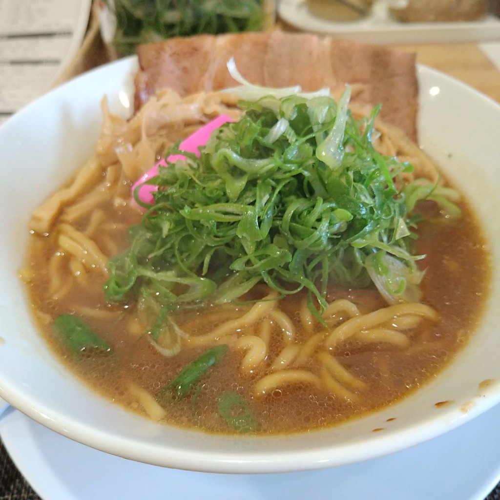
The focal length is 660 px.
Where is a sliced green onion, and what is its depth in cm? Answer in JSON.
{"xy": [196, 370], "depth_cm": 20.4}
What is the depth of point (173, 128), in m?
0.284
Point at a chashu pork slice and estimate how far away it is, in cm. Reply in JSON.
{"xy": [284, 68], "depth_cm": 30.7}
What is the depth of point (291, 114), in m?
0.217
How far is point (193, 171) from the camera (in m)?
0.225
